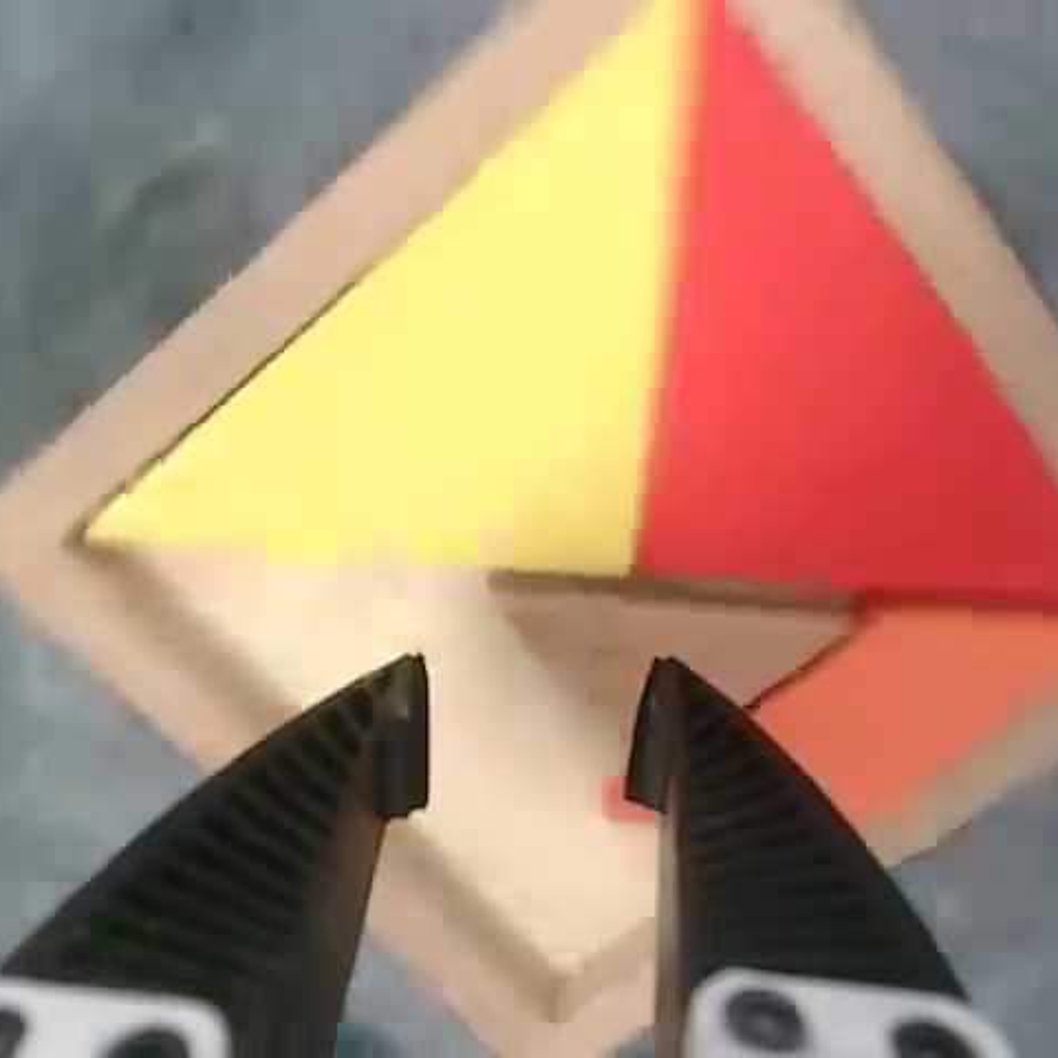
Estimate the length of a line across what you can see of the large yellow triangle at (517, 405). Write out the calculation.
Physical span ≈ 4.8 cm
Edges: (384, 263), (635, 532)
Span in pixels = √((635 - 384)² + (532 - 263)²) = 368 px
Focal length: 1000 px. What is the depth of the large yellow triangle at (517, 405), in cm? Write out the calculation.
Distance from the camera = focal length · physical span / span in pixels = 1000 · 4.8 / 368 = 13.0 cm
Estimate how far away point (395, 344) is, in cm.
12.7
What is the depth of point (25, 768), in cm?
15.3
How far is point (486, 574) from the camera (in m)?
0.140
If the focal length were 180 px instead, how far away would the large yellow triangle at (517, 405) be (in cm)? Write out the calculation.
Distance from the camera = focal length · physical span / span in pixels = 180 · 4.8 / 368 = 2.3 cm
